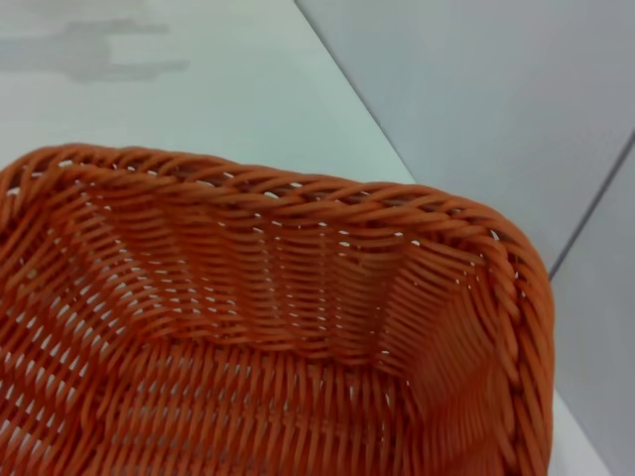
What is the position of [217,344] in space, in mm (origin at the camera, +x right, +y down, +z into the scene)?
(-60, 59, 337)

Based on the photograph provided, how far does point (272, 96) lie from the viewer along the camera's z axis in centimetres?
47.9

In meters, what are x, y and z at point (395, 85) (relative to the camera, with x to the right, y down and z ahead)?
(0.050, -0.109, 0.428)

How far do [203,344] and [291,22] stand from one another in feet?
1.095

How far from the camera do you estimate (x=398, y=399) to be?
32.5 cm

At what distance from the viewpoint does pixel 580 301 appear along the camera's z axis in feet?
0.976

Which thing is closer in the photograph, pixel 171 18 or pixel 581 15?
pixel 581 15

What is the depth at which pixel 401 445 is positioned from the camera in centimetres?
30.6

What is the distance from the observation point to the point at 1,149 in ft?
1.315

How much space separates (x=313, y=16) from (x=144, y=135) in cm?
20.9

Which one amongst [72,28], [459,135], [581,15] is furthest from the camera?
[72,28]

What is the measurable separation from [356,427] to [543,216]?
0.145 m

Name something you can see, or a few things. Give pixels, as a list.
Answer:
- basket (248, 328)

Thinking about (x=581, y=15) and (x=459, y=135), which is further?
(x=459, y=135)

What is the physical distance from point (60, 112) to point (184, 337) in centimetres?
20.5

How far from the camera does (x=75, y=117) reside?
1.411 feet

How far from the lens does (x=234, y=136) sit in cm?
44.5

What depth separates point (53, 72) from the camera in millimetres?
461
